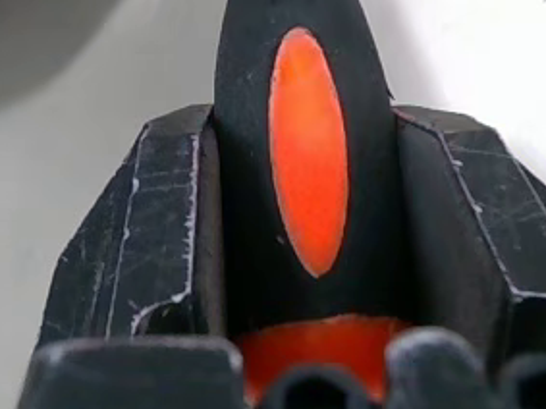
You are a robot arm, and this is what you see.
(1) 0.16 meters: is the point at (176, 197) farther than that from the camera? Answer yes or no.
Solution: No
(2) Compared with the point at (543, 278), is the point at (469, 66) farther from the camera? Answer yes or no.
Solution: Yes
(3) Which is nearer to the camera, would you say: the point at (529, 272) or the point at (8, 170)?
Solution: The point at (529, 272)
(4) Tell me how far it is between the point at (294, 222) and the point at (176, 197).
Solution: 0.019 meters
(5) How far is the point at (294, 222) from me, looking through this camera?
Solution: 0.090 meters
